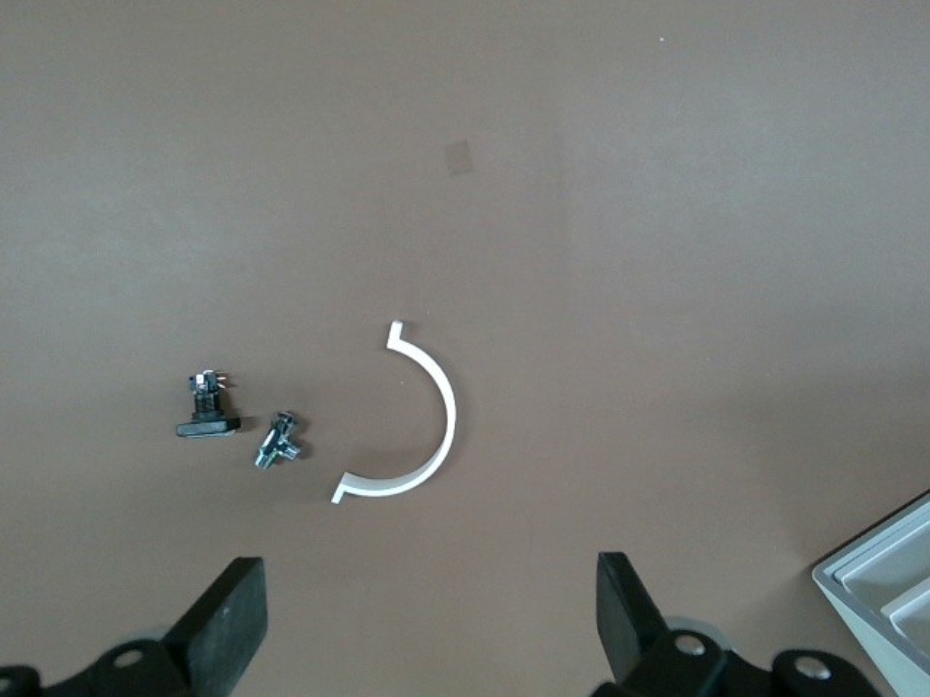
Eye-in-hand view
Report the depth value at the white curved strip. Give it in centimetres. Answer in a sentence.
That's 57.5cm.
does the gripper need to shift left to line up with the white curved strip
Yes
